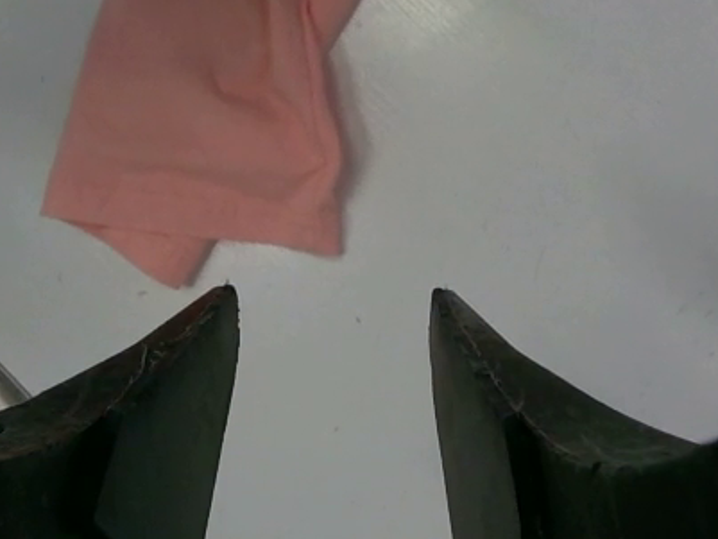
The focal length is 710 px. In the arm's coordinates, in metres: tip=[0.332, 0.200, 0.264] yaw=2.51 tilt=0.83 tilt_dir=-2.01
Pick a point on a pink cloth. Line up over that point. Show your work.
Pink cloth: at (201, 136)
Going straight down, the gripper lands at: (444, 218)
Offset right in the picture ≈ -0.145 m
Offset up in the picture ≈ 0.046 m
Picture right, in the arm's axes = (cos(yaw), sin(yaw)) = (cos(2.51), sin(2.51)) = (-0.807, 0.590)
Picture up, in the arm's axes = (-sin(yaw), cos(yaw)) = (-0.590, -0.807)
Move = offset right * picture right + offset up * picture up = -0.145 * (-0.807, 0.590) + 0.046 * (-0.590, -0.807) = (0.090, -0.123) m
Target = tip + move = (0.332, 0.200) + (0.090, -0.123) = (0.422, 0.077) m
Distance to move = sqrt(0.090^2 + (-0.123)^2) = 0.152 m
Lined up before moving (within 0.02 m)? 0.152 >= 0.02, so no
